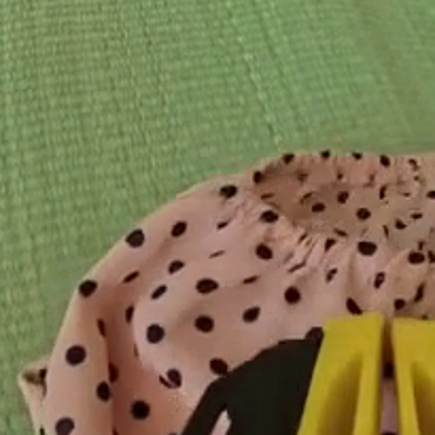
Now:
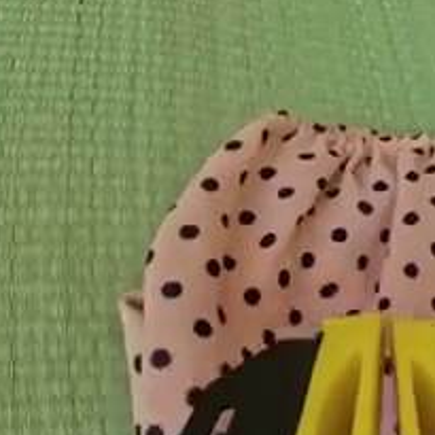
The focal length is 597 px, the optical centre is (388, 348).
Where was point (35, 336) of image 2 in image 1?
out of view
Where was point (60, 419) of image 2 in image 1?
out of view
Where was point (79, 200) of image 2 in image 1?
out of view
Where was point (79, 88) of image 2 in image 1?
out of view
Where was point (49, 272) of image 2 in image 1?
out of view
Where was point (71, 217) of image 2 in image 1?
out of view
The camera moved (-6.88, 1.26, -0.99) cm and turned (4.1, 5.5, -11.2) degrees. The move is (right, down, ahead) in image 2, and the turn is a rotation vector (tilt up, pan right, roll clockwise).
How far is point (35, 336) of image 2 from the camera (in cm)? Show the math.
In image 1: out of view, so can't triangulate
Estimated depth ≈ 19.2 cm
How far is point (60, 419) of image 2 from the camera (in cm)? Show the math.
In image 1: out of view, so can't triangulate
Estimated depth ≈ 18.9 cm
